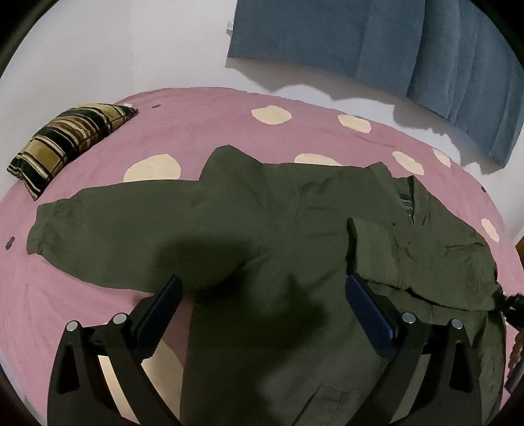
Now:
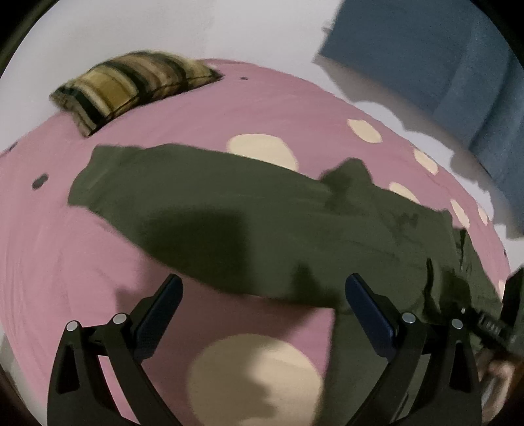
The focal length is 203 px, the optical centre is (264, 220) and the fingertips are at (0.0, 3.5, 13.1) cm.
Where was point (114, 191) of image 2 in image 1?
[48, 236]
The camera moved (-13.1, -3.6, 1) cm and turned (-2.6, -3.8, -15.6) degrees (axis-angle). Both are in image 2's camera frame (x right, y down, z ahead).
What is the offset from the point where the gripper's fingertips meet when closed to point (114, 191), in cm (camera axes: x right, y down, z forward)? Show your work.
Same point in image 1: (48, 236)
Lens distortion: too large to triangulate
Estimated depth ≈ 17.0 cm
Right of the camera ≈ -15.8 cm
Down from the camera ≈ -3.0 cm
Offset = (right, down, depth) − fingertips = (-15.8, -3.0, 17.0) − (0.0, 3.5, 13.1) = (-15.8, -6.5, 3.9) cm
Between the fingers? no
